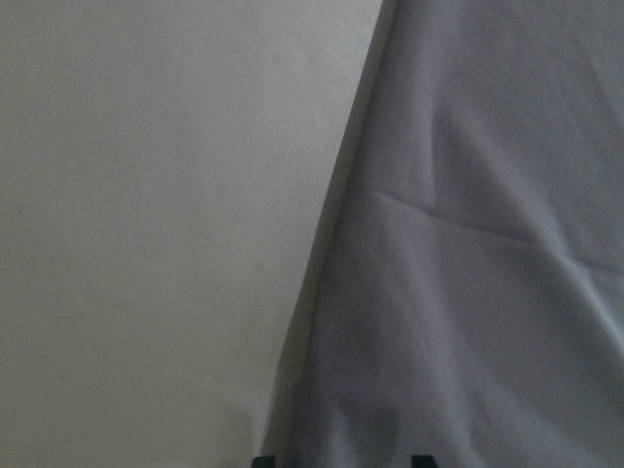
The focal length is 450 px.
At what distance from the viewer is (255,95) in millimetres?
165

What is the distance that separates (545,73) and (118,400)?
9.09 inches

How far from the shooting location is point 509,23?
0.693 feet

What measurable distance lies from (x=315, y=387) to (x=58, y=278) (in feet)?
0.31

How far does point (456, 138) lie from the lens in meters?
0.20

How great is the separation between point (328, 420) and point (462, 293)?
0.254ft

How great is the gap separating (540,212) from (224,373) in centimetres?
16.0

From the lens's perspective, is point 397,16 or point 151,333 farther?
point 397,16

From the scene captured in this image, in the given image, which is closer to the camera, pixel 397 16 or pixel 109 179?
pixel 109 179

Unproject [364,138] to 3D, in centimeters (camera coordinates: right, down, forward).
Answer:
(2.1, -3.9, 18.1)

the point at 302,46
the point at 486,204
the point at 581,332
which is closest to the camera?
the point at 302,46

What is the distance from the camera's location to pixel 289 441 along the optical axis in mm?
165

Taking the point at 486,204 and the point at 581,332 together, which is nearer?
the point at 486,204

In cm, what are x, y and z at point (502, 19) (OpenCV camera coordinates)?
(8.8, -10.1, 21.0)

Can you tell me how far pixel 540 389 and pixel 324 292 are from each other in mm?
120

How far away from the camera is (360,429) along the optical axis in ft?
0.57

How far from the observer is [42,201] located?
138 millimetres

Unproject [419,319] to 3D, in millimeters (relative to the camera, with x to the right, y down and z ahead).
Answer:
(44, 34, 185)

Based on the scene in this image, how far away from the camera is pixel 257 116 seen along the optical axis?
0.17 m

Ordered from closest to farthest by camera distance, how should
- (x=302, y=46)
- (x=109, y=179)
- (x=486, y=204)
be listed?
(x=109, y=179) < (x=302, y=46) < (x=486, y=204)

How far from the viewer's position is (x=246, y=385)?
0.16m

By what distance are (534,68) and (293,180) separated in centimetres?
13.7

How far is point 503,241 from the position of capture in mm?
204
